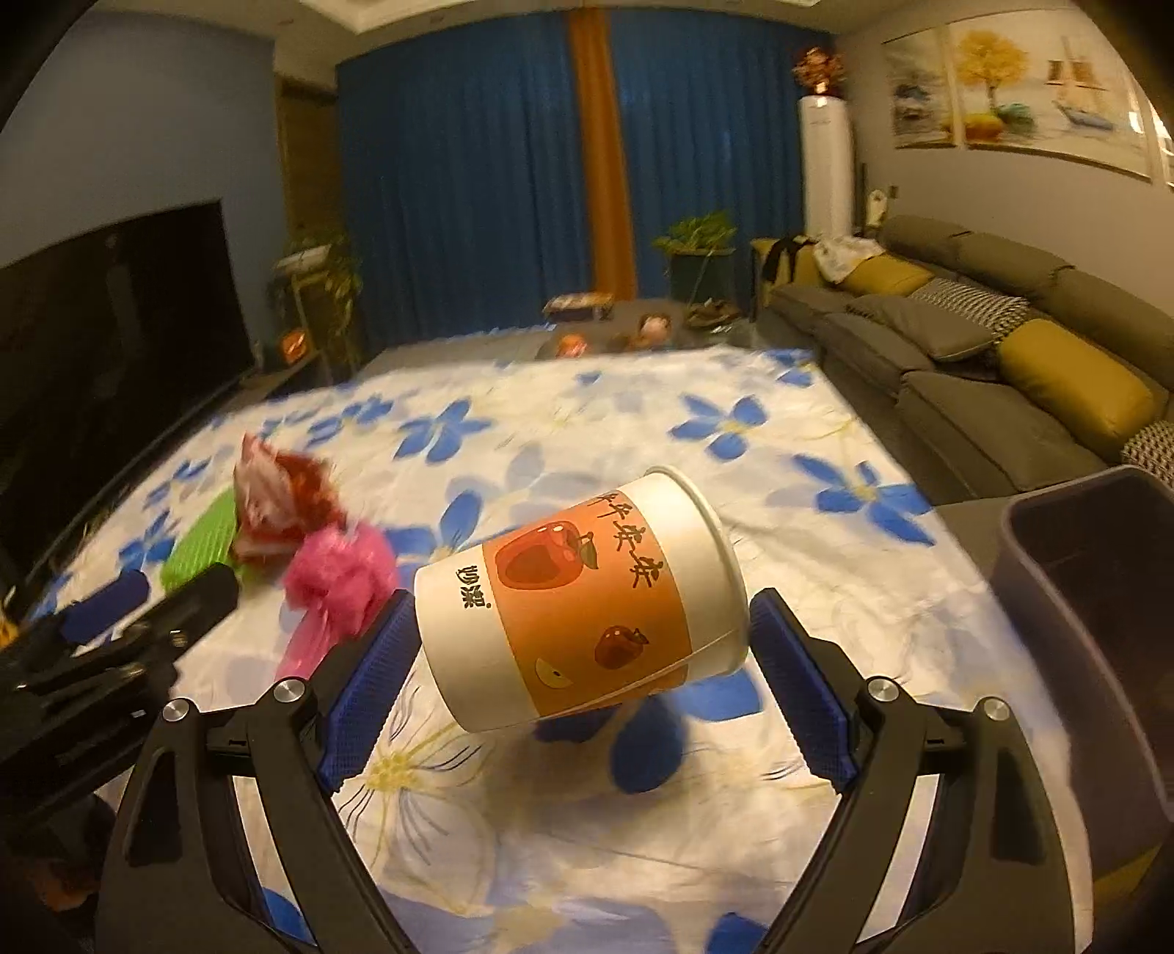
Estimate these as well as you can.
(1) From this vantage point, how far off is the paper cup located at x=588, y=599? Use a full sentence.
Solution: The z-distance from the camera to the paper cup located at x=588, y=599 is 10.2 centimeters.
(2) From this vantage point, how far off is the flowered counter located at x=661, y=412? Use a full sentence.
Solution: The z-distance from the camera to the flowered counter located at x=661, y=412 is 36.3 centimeters.
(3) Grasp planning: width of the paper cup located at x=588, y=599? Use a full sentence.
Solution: A gripper closing on the paper cup located at x=588, y=599 needs an opening of about 5.2 centimeters.
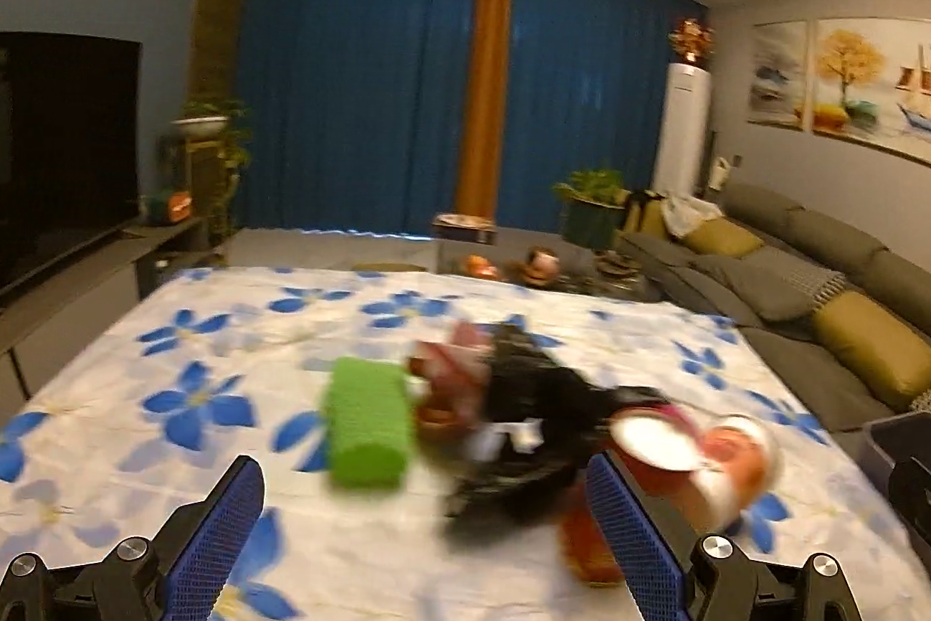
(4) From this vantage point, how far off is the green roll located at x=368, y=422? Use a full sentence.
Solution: The z-distance from the camera to the green roll located at x=368, y=422 is 26.5 centimeters.
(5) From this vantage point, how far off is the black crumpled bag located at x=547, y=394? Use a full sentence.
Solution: The z-distance from the camera to the black crumpled bag located at x=547, y=394 is 25.1 centimeters.
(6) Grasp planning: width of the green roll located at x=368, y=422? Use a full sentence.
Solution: A gripper closing on the green roll located at x=368, y=422 needs an opening of about 5.8 centimeters.
